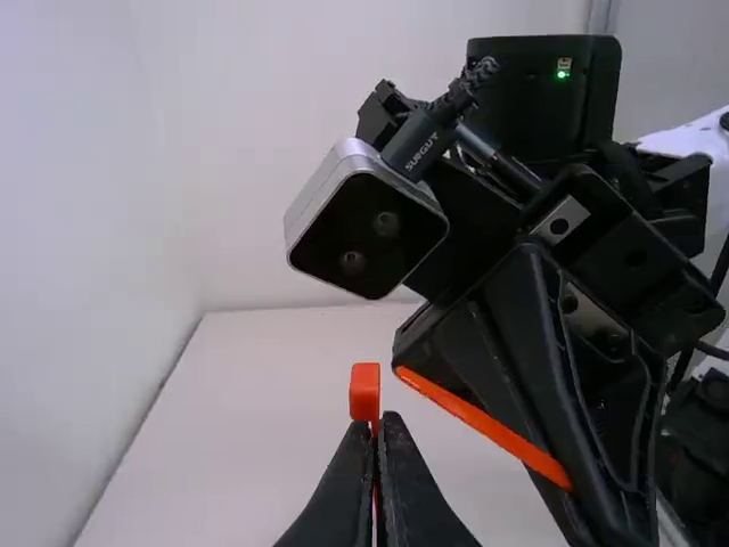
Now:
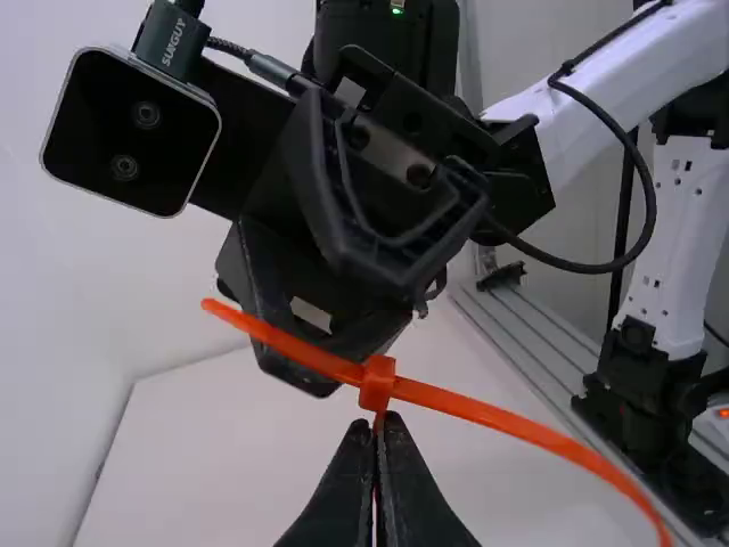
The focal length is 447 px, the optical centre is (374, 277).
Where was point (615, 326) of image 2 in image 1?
[695, 376]
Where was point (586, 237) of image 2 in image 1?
hidden
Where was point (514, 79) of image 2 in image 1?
[638, 104]
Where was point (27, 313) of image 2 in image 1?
[137, 229]
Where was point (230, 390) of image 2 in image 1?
[289, 342]
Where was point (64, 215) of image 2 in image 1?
[182, 149]
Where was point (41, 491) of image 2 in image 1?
[120, 385]
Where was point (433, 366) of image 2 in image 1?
hidden
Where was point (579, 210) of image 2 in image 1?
hidden
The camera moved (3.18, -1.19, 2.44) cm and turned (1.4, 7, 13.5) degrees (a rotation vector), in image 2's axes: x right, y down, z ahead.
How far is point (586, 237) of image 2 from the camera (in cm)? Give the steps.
Match in image 1: hidden, so can't triangulate
Depth ~ 104.3 cm
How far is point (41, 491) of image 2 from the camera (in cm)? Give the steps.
Match in image 1: (120, 385)
Lens distortion: small
Corrected for the turn = (120, 385) rotated by (-1.4, -7, -13.5) degrees = (78, 474)
Parallax in x = 78 - 41 = 37 px
Pixels from centre = 78 - 374 = -296 px
Depth = (focal length * move right - pixels from centre * move ahead) / parallax = (447 * 3.18 - (-296) * 2.44) / 37 = (1421.46 - (-722.24)) / 37 = 2143.7 / 37 = 57.9 cm
